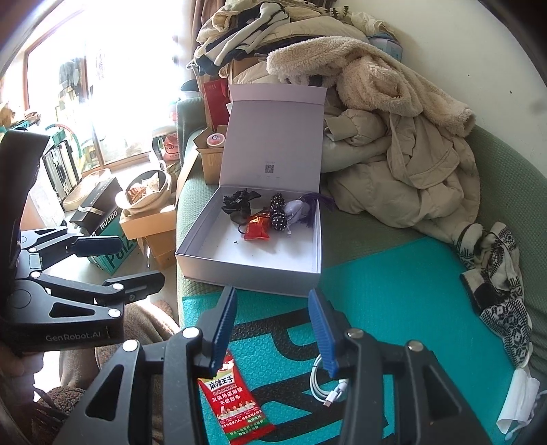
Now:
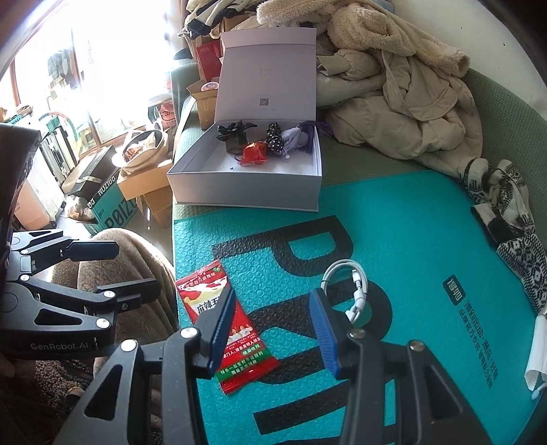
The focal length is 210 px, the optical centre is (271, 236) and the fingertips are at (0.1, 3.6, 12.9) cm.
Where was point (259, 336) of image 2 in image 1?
[260, 408]
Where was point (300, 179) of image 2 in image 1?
[299, 274]
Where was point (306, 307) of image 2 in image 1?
[298, 386]
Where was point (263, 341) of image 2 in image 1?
[263, 412]
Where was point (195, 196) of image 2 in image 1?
[201, 275]
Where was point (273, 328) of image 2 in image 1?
[271, 402]
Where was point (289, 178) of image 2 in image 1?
[289, 272]
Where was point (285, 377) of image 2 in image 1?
[280, 437]
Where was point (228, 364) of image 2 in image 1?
[236, 428]
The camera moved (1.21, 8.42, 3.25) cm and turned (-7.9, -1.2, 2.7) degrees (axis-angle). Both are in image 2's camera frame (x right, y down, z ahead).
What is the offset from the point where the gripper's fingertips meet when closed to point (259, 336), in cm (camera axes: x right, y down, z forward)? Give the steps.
Same point in image 1: (260, 408)
Lens distortion: too large to triangulate
Estimated depth ~ 18.2 cm
Right of the camera ~ -1.2 cm
Down from the camera ~ 9.4 cm
From the fingertips = (right, down, depth) - fingertips = (-1.2, 9.4, 18.2) - (0.1, 3.6, 12.9) = (-1.3, 5.8, 5.3) cm
Would closing now pinch that exact spot? no
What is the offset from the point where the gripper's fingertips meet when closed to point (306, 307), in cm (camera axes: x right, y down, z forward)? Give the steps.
Same point in image 1: (298, 386)
Lens distortion: too large to triangulate
Estimated depth ~ 20.9 cm
Right of the camera ~ 3.7 cm
Down from the camera ~ 7.4 cm
From the fingertips = (right, down, depth) - fingertips = (3.7, 7.4, 20.9) - (0.1, 3.6, 12.9) = (3.6, 3.8, 8.0) cm
Would closing now pinch that exact spot? no
